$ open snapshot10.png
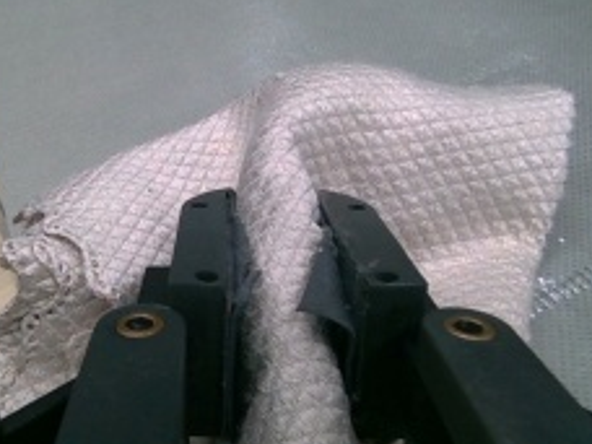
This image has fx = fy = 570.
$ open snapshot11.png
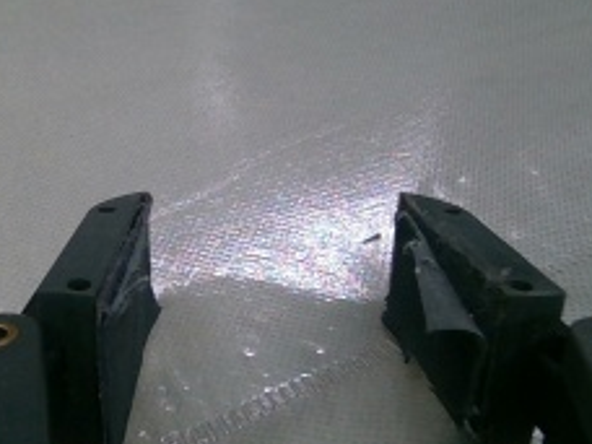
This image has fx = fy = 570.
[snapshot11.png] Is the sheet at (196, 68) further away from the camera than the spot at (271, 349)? Yes
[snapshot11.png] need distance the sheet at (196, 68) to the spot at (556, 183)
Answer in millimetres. 137
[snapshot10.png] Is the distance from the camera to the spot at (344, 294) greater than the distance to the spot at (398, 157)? No
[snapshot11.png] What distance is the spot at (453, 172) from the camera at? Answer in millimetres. 193
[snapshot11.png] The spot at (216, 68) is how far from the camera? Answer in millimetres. 226
